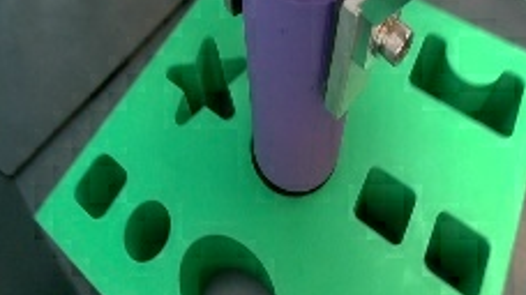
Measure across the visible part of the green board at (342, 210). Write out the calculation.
Real size ≈ 24.4 cm
Edge pixels: (83, 152), (511, 248)
Size in pixels = √((511 - 83)² + (248 - 152)²) = 439 px
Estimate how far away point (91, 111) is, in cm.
30.1
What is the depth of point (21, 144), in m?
0.279
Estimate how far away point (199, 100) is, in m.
0.274
